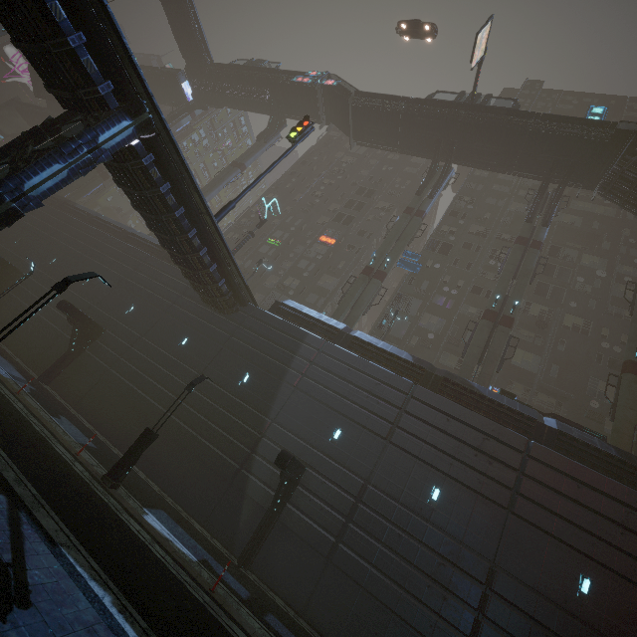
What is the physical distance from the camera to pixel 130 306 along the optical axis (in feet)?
81.3

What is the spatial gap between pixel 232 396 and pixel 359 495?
9011 millimetres

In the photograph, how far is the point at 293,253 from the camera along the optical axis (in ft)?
135

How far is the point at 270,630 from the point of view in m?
10.7

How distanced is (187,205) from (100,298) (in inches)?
609

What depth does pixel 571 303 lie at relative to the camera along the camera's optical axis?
32.0 metres

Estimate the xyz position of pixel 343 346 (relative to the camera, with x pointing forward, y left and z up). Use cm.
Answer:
(2070, -165, -184)

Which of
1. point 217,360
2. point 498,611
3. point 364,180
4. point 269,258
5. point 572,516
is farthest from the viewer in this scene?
point 364,180

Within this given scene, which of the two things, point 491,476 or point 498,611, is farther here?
point 491,476

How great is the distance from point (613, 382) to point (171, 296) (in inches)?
1476

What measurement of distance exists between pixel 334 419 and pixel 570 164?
3032 cm

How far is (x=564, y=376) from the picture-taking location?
28.2 m

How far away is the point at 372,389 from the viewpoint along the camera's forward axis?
18.3m

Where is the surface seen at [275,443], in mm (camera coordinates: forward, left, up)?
(17594, 2392, -6900)

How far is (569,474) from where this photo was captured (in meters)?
14.9

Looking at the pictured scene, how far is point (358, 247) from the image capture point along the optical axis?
40.5 metres

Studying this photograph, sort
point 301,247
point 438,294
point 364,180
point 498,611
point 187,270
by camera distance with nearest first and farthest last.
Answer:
point 498,611 → point 187,270 → point 438,294 → point 301,247 → point 364,180

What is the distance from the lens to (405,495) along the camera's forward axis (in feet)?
50.7

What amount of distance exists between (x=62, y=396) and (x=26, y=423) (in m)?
9.49

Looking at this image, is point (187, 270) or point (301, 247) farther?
point (301, 247)

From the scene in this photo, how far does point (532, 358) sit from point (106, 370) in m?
35.2

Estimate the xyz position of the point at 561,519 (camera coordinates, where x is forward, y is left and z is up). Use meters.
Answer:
(14.16, -10.82, -8.91)

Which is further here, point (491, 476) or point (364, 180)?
point (364, 180)
